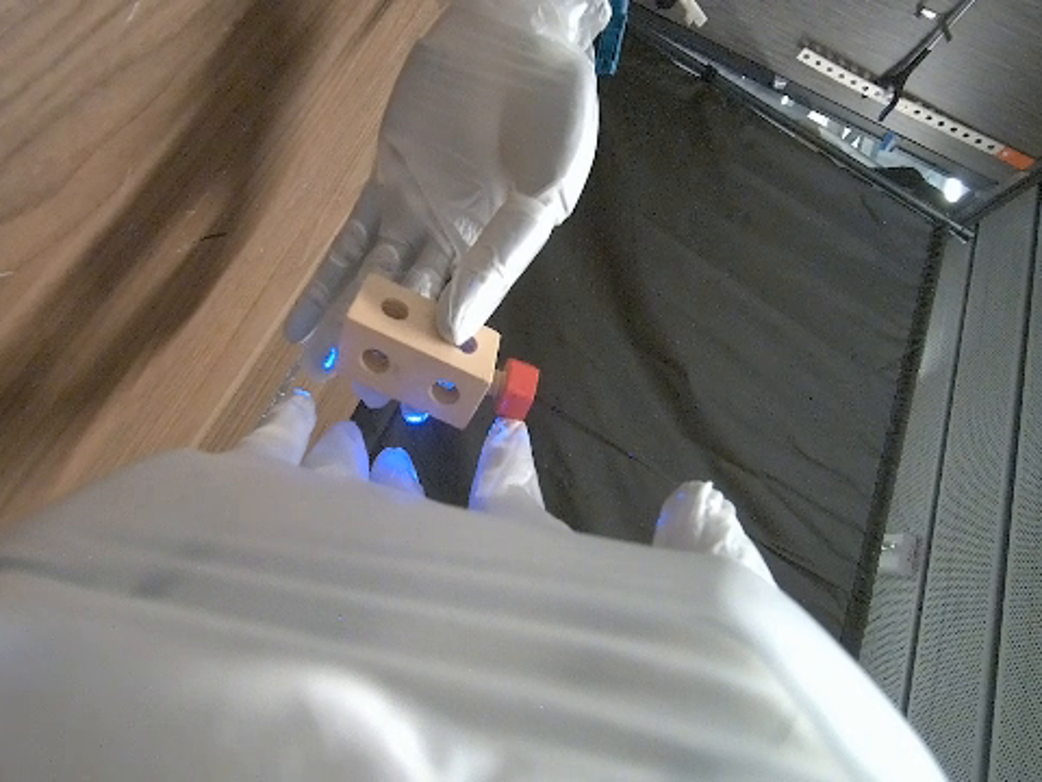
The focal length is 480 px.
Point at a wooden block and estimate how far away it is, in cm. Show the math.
Pixel: (383, 333)
Opposite edges: (395, 397), (435, 315)
Apparent span = √((435 - 395)² + (397 - 315)²) = 91 px
Real span ≈ 3.9 cm
Depth = focal length × real span / apparent span = 480 × 3.9 / 91 = 20.6 cm
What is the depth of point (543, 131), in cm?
22.9
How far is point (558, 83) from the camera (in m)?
0.23
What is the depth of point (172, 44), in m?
0.21
